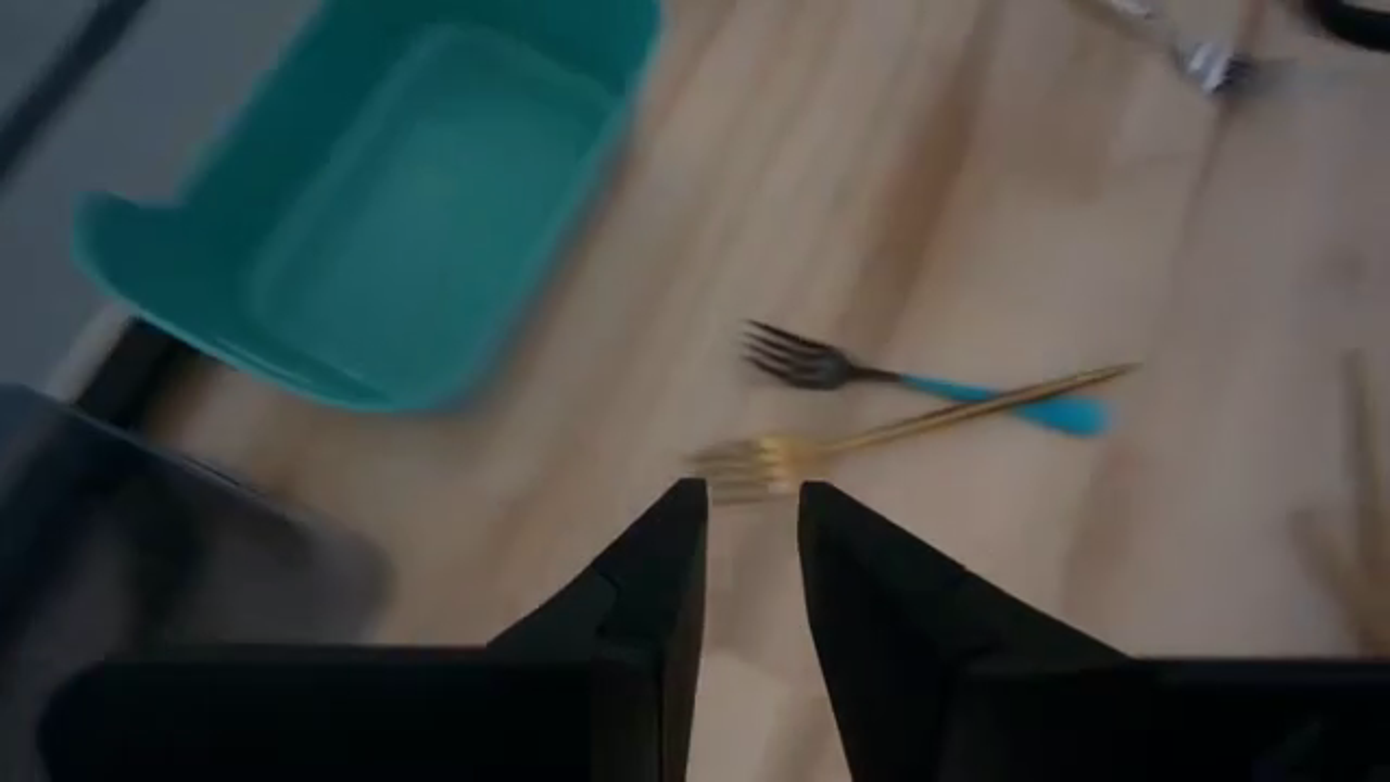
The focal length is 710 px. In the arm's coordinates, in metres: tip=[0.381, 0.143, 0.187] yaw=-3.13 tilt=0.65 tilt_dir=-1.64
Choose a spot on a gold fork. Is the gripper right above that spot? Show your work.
Gold fork: pixel (913, 426)
Going straight down, the gripper lands at: (700, 580)
Error right in the image ≈ 0.097 m
Error up in the image ≈ 0.067 m
Image right, in the arm's axes = (cos(yaw), sin(yaw)) = (cos(-3.13), sin(-3.13)) = (-1.000, -0.012)
Image up, in the arm's axes = (-sin(yaw), cos(yaw)) = (0.012, -1.000)
Move = error right × image right + error up × image up = 0.097 × (-1.000, -0.012) + 0.067 × (0.012, -1.000) = (-0.096, -0.068) m
New position = tip + move = (0.381, 0.143) + (-0.096, -0.068) = (0.285, 0.075) m
Length of the move = √((-0.096)² + (-0.068)²) = 0.118 m
Lined up (within 0.02 m)? 0.118 ≥ 0.02, so no
